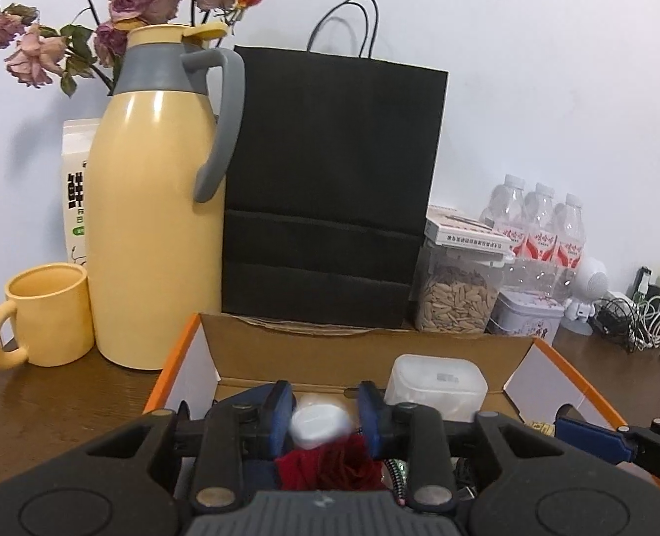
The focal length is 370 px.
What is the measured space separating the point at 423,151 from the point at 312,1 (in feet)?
0.947

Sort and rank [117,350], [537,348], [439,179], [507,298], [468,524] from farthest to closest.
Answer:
[439,179], [507,298], [537,348], [117,350], [468,524]

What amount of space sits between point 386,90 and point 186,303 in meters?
0.308

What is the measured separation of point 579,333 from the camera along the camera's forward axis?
53.3 centimetres

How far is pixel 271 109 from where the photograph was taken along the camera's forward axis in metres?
0.390

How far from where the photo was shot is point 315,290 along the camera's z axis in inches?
17.51

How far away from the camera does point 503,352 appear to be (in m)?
0.327

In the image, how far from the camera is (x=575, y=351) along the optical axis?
0.471m

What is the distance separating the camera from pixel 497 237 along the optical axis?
0.394 meters

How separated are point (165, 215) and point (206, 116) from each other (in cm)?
9.2

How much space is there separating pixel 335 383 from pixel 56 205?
1.812 feet

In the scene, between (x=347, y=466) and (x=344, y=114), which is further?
(x=344, y=114)

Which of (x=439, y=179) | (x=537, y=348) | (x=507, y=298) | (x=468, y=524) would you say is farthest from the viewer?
(x=439, y=179)

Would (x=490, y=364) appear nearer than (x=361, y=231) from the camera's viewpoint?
Yes

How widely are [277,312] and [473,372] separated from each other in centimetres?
27.4

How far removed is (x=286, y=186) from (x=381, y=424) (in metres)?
0.349

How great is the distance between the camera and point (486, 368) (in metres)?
0.331

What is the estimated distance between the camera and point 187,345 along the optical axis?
0.802 feet

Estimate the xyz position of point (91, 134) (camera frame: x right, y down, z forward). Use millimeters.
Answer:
(-265, -156, 332)

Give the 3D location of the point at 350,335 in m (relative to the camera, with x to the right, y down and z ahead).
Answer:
(0.017, 0.055, 0.303)

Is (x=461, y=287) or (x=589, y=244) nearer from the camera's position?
(x=461, y=287)

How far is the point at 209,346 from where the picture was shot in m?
0.294

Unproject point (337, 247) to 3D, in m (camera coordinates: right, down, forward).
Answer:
(0.008, -0.024, 0.434)
